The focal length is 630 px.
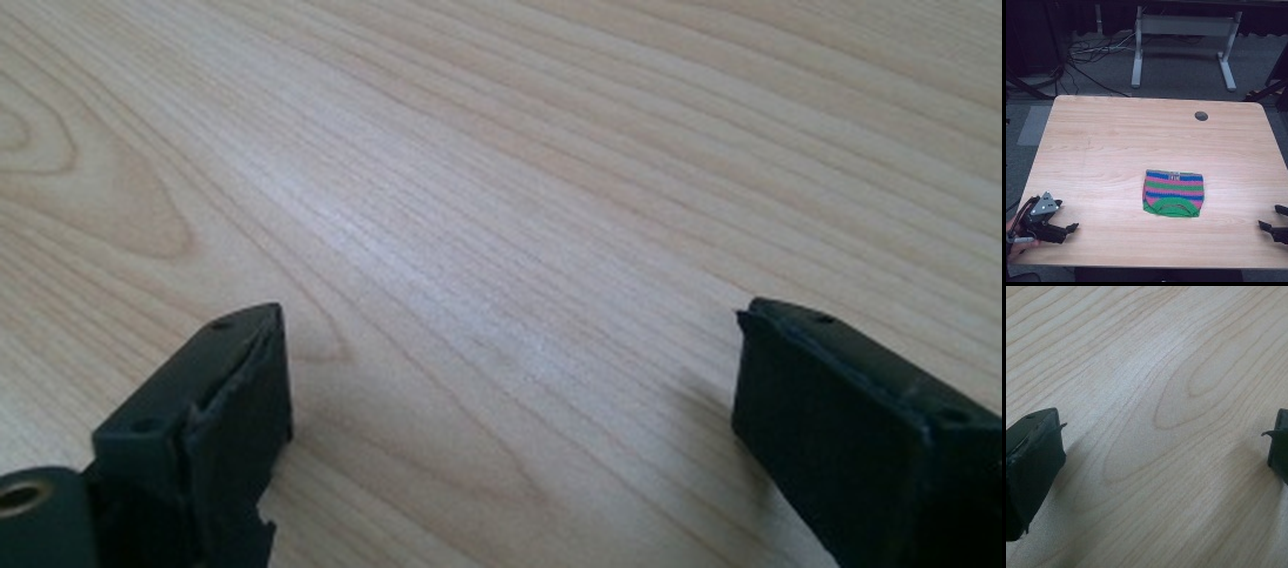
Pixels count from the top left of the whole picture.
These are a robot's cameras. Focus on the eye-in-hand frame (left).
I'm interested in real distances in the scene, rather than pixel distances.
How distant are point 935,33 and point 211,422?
18.4cm

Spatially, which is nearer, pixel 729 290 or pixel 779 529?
pixel 779 529

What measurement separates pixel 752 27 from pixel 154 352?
15.5 centimetres

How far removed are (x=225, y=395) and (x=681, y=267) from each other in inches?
3.47

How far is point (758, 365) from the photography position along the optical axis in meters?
0.09

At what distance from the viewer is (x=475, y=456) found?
0.10 m

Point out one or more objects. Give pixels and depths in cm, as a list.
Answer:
- brass-coloured eyelet [13, 497]: 5.5 cm

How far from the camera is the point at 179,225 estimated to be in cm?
12.3

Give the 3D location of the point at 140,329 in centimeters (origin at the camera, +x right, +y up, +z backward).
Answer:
(-6.7, -0.9, -11.1)

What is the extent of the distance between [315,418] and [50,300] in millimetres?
58

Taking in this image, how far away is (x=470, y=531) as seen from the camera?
0.10 metres

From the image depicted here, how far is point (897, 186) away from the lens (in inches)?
5.39

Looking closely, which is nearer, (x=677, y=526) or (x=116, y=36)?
(x=677, y=526)

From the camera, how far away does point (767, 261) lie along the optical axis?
0.413 feet

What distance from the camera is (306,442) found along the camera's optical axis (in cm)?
10.3

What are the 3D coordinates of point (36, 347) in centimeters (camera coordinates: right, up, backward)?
(-8.5, -1.2, -10.8)

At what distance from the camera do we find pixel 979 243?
5.14 inches

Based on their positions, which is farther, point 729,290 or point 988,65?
point 988,65
